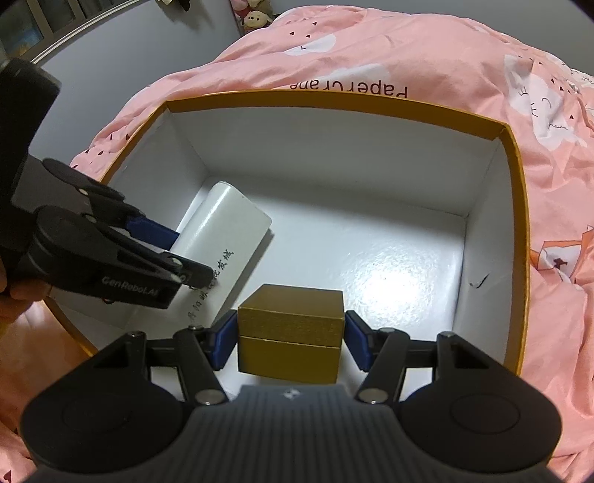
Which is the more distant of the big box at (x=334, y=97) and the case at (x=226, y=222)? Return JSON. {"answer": "case"}
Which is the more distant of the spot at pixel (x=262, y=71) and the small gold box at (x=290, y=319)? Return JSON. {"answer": "spot at pixel (x=262, y=71)"}
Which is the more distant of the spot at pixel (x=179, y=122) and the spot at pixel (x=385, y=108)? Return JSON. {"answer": "spot at pixel (x=179, y=122)"}
